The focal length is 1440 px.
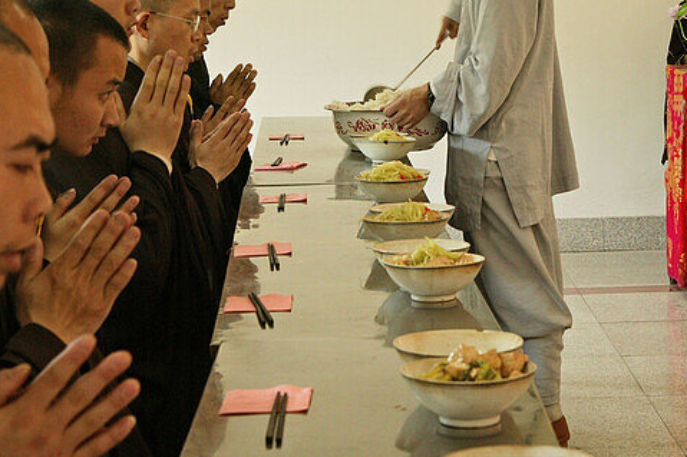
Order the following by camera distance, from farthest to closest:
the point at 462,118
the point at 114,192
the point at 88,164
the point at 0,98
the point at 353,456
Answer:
the point at 462,118
the point at 88,164
the point at 114,192
the point at 353,456
the point at 0,98

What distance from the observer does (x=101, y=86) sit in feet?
8.03

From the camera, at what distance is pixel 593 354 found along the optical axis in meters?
4.82

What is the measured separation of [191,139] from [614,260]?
3236mm

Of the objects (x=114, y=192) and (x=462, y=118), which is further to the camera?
(x=462, y=118)

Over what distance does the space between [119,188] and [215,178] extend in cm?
144

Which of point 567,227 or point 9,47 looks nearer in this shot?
point 9,47

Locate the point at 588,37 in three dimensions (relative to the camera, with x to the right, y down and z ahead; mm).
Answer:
(1140, -888, 6597)

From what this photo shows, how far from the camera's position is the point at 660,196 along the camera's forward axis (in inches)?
264

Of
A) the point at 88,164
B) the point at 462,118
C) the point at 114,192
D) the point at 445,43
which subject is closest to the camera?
the point at 114,192

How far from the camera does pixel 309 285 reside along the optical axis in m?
2.63

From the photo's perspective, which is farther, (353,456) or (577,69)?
(577,69)

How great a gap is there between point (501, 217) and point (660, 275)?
2.57 m

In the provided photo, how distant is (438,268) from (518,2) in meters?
1.46

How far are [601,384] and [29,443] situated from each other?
10.7ft

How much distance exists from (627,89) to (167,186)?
13.5 ft

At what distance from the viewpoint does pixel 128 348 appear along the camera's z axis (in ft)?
8.96

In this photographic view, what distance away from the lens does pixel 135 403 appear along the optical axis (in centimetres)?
259

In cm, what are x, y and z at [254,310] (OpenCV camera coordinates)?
(-15, 14, 246)

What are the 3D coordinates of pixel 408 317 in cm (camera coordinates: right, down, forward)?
(11, 14, 235)

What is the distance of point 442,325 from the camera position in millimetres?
2253

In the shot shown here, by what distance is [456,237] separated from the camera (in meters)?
3.03

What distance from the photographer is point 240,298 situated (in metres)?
2.54
